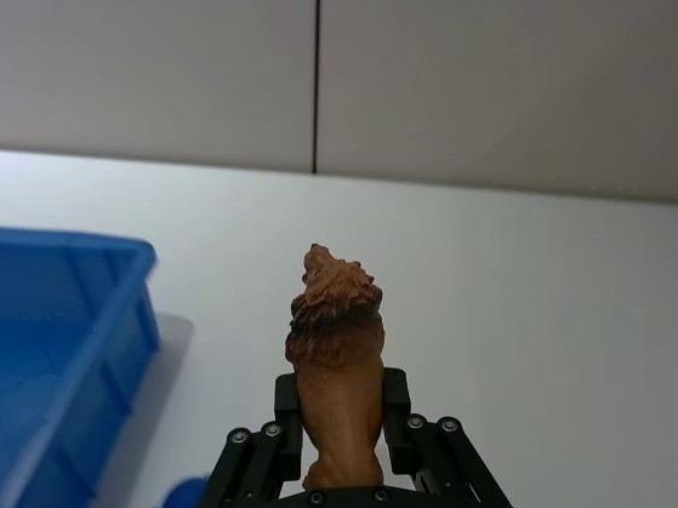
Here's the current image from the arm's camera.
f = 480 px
(1) I wonder if the spot at pixel (382, 223) is further away from the camera than the spot at pixel (364, 307). True or false?
Solution: true
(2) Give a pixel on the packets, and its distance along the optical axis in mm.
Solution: not in this picture
(3) Give the pixel coordinates of the brown doll.
Solution: (334, 323)
(4) Determine whether the spot at pixel (374, 198) or the spot at pixel (152, 416) is closer to the camera.
Solution: the spot at pixel (152, 416)
